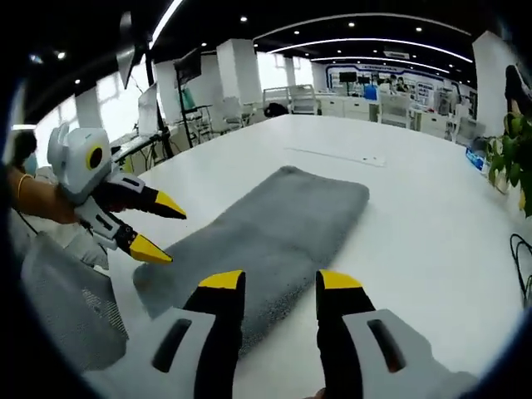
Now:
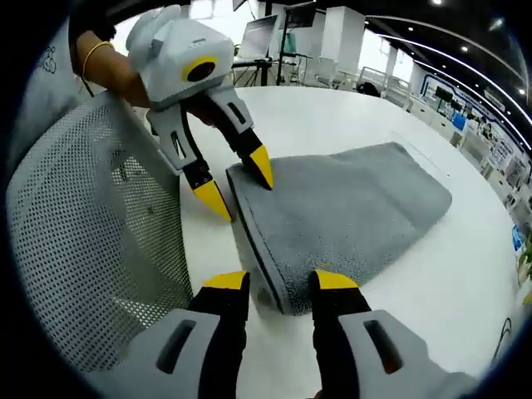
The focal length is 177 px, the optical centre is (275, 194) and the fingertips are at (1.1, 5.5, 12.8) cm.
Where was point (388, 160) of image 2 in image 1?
[277, 192]
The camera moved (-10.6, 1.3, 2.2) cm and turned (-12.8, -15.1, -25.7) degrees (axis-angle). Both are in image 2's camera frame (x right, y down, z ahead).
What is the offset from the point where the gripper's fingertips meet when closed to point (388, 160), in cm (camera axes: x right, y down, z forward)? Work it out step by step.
In image 1: (277, 192)
Lens distortion: too large to triangulate
Depth by eye ~ 26.5 cm
Right of the camera ~ 20.2 cm
Down from the camera ~ -6.0 cm
Offset = (right, down, depth) - fingertips = (20.2, -6.0, 26.5) - (1.1, 5.5, 12.8) = (19.1, -11.5, 13.7) cm
Between the fingers? no
